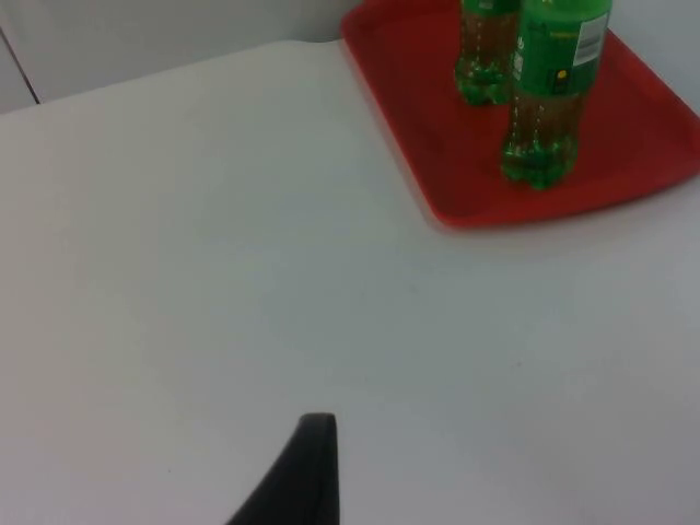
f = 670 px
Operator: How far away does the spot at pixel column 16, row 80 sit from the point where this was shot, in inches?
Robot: Seen from the camera, the spot at pixel column 16, row 80 lies at a depth of 26.5 inches.
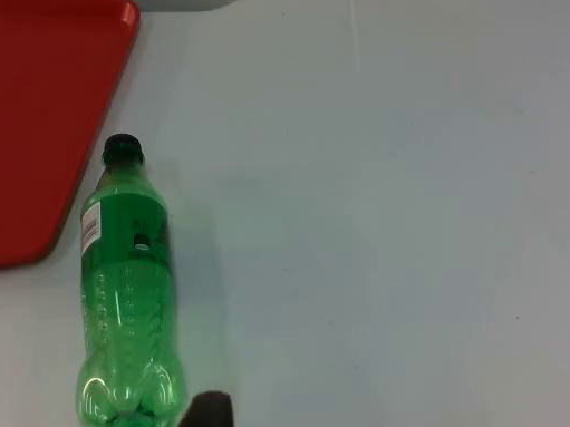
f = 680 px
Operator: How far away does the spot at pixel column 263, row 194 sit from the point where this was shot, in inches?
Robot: Seen from the camera, the spot at pixel column 263, row 194 lies at a depth of 21.1 inches.
